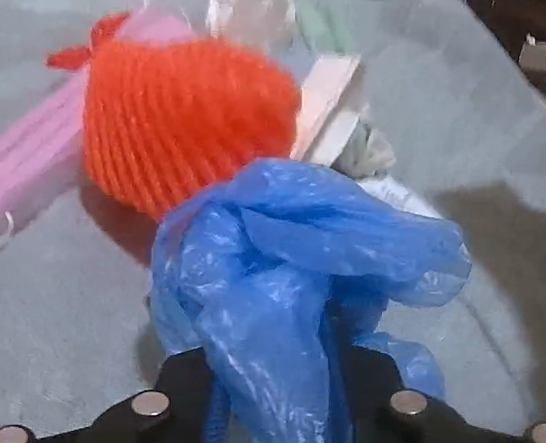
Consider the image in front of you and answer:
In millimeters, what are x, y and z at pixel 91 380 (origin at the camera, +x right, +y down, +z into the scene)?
(-68, 60, 159)

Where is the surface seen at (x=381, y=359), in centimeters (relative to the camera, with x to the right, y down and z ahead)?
(2.3, 2.9, 9.4)

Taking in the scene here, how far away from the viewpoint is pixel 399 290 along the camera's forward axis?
11.7cm

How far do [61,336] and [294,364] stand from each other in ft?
0.38

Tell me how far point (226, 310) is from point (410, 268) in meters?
0.05

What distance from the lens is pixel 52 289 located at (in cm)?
18.7

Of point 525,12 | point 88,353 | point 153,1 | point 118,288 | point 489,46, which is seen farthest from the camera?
point 525,12

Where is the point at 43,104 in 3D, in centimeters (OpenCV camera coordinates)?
(-12.9, -6.4, 23.3)

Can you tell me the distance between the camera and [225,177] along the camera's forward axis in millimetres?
154

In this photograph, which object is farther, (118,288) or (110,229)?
(110,229)

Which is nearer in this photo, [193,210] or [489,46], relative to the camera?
[193,210]

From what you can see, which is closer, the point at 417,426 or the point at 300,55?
the point at 417,426

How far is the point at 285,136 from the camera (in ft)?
0.49

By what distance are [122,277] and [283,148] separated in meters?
0.09

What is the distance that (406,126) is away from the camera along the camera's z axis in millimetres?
289

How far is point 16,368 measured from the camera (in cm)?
15.8

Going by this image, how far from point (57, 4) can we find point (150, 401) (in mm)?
513

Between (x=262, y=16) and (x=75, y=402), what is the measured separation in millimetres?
193

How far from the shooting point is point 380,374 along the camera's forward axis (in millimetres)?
90

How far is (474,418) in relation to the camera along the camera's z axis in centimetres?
15.3

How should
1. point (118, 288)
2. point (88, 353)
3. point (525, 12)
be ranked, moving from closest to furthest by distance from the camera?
point (88, 353)
point (118, 288)
point (525, 12)

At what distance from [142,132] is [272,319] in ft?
0.31

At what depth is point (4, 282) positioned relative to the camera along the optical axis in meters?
0.19
